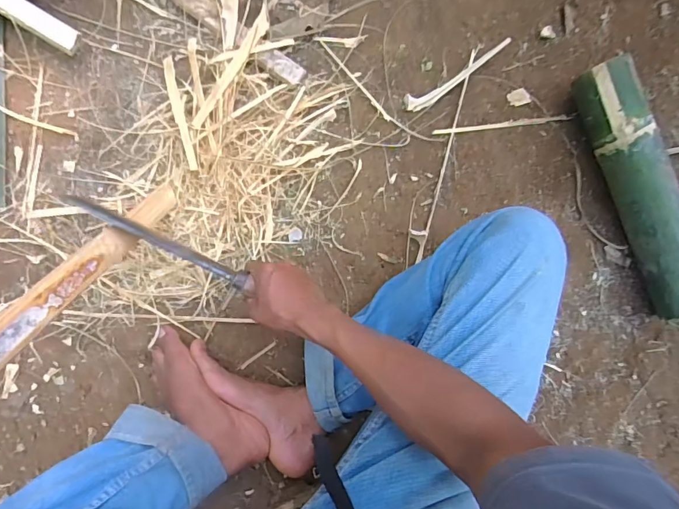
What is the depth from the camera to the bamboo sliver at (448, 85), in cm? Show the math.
Opposite edges: (404, 102), (510, 42)
Physical size across the line of sight ≈ 18.4 cm
Apparent size = √((510 − 404)² + (102 − 42)²) = 122 px
Focal length ≈ 440 px
Distance = focal length × physical size / apparent size = 440 × 18.4 / 122 = 66.4 cm
